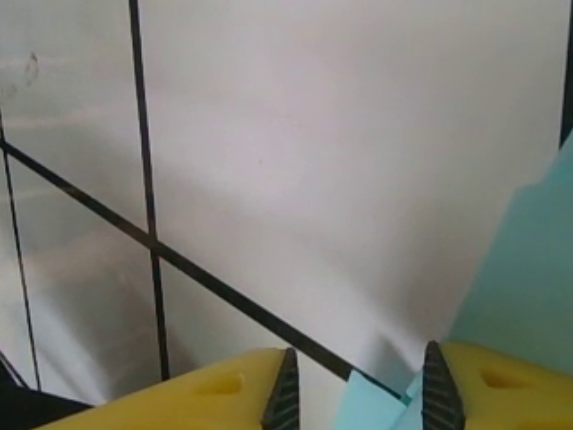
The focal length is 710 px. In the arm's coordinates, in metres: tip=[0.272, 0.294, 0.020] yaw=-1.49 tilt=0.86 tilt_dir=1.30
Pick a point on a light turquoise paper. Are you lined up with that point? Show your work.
Light turquoise paper: at (371, 409)
Going straight down, the gripper lands at: (420, 351)
Offset right in the picture ~ -0.010 m
Offset up in the picture ~ -0.013 m
Picture right, in the arm's axes = (cos(yaw), sin(yaw)) = (cos(-1.49), sin(-1.49)) = (0.081, -0.997)
Picture up, in the arm's axes = (-sin(yaw), cos(yaw)) = (0.997, 0.081)
Move = offset right * picture right + offset up * picture up = -0.010 * (0.081, -0.997) + (-0.013) * (0.997, 0.081) = (-0.014, 0.009) m
Goal = tip + move = (0.272, 0.294) + (-0.014, 0.009) = (0.258, 0.303) m
Distance to move = sqrt((-0.014)**2 + 0.009**2) = 0.017 m
Lined up (within 0.02 m)? 0.017 < 0.02, so yes
